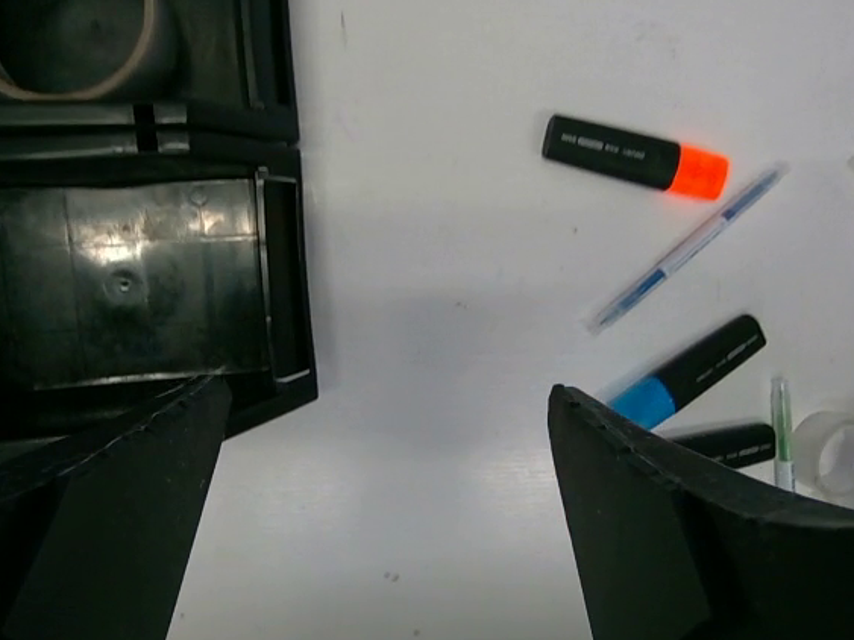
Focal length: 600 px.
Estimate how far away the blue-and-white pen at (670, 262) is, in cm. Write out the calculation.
Real size: about 15.5 cm
Endpoints: (593, 329), (786, 163)
Size in the image = sqrt((786 - 593)^2 + (329 - 163)^2) = 255 px
Depth = focal length * real size / size in the image = 600 * 15.5 / 255 = 36.5 cm
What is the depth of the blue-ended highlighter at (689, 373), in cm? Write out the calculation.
Real size: about 2.6 cm
Endpoints: (678, 356), (703, 393)
Size in the image = sqrt((703 - 678)^2 + (393 - 356)^2) = 45 px
Depth = focal length * real size / size in the image = 600 * 2.6 / 45 = 34.7 cm
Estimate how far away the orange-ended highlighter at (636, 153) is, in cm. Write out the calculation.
Real size: about 2.4 cm
Endpoints: (630, 181), (641, 135)
Size in the image = sqrt((641 - 630)^2 + (181 - 135)^2) = 47 px
Depth = focal length * real size / size in the image = 600 * 2.4 / 47 = 30.6 cm
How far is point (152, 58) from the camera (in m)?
0.251
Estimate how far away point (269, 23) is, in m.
0.256
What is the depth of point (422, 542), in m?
0.342
